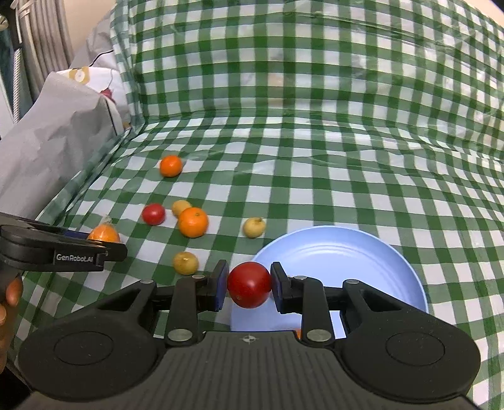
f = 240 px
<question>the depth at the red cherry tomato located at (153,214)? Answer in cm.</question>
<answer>30.4 centimetres from the camera.</answer>
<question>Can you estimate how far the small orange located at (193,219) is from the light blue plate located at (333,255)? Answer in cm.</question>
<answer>My estimate is 17.5 centimetres.</answer>
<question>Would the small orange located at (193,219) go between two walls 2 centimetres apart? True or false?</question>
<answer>false</answer>
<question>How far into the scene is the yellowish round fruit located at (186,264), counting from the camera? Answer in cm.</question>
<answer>I'd say 24.8 centimetres.</answer>
